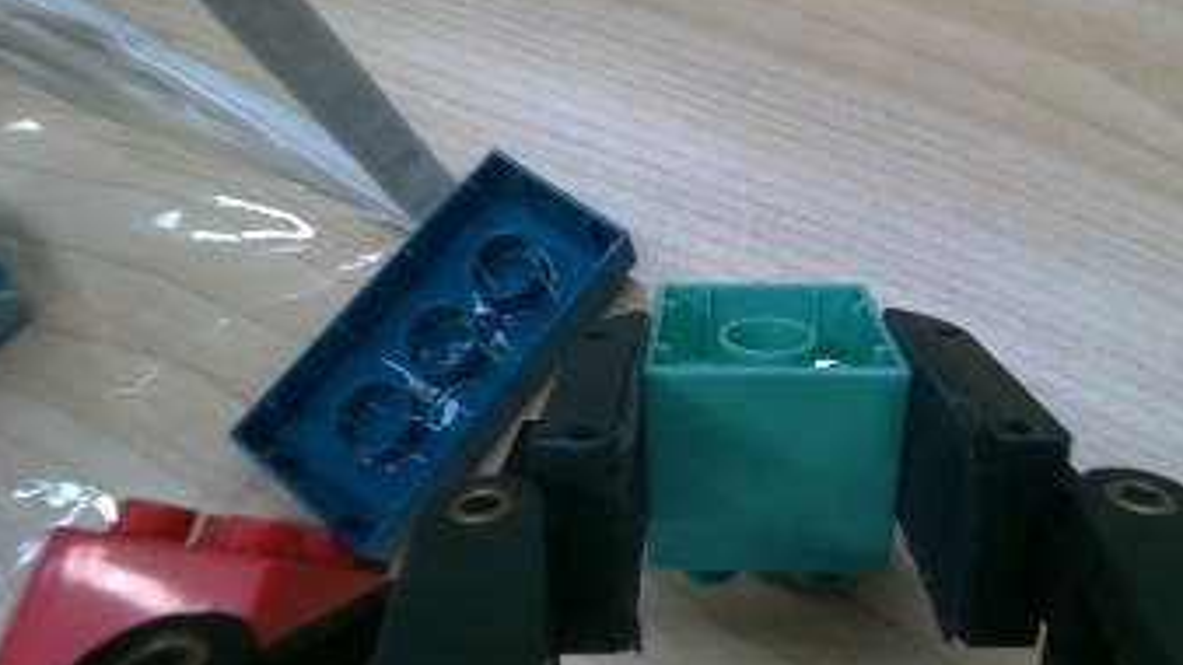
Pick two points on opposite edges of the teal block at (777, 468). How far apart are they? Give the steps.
True span ≈ 3.6 cm
Edges: (777, 285), (777, 568)
Apparent span = 568 - 285 = 283 px
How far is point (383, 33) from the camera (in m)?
0.164
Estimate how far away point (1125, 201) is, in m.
0.135
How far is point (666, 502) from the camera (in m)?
0.085
